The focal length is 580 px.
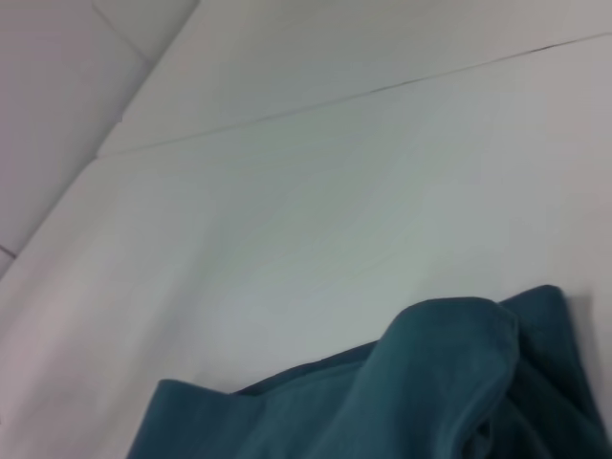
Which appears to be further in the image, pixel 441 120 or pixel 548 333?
pixel 441 120

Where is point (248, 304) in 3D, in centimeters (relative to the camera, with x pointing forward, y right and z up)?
(43.0, -4.7, -5.4)

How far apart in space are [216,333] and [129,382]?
9.2 centimetres

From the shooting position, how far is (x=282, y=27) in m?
0.73

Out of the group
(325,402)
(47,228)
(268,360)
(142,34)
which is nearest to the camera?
(325,402)

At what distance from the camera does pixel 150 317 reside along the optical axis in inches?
19.82

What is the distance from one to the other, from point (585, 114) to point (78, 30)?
783 millimetres

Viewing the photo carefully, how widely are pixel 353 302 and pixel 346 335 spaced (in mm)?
23

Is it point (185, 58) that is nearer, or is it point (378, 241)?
point (378, 241)

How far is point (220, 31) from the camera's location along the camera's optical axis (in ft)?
2.87

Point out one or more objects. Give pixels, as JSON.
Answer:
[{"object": "shirt", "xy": [430, 382]}]

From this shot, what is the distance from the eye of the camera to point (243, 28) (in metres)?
0.82

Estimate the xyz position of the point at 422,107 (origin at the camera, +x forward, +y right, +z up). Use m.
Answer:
(0.447, 0.085, 0.096)

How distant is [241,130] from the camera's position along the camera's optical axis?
0.62 m

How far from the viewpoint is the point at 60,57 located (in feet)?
2.85

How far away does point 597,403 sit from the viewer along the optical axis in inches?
9.63

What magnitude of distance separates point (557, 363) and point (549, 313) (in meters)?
0.03

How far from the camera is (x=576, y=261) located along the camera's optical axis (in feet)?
0.95
